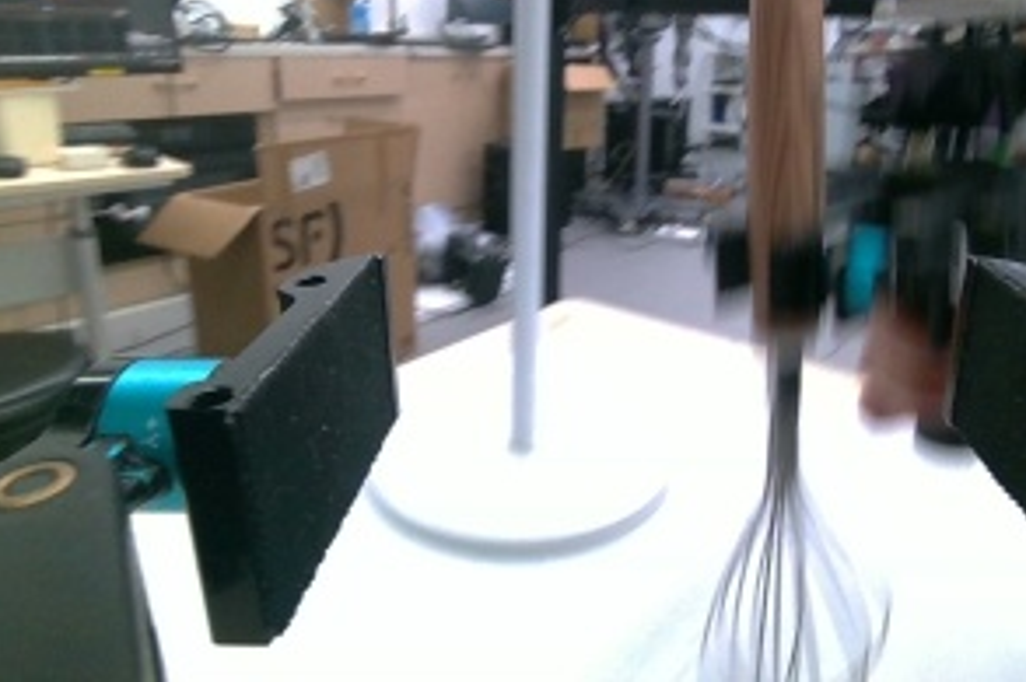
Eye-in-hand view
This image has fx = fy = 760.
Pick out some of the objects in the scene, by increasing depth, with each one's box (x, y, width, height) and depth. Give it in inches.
1. black computer mouse: [123, 143, 38, 25]; 61.4 in
2. cardboard box: [140, 122, 277, 238]; 74.7 in
3. cardboard box: [504, 63, 112, 87]; 132.4 in

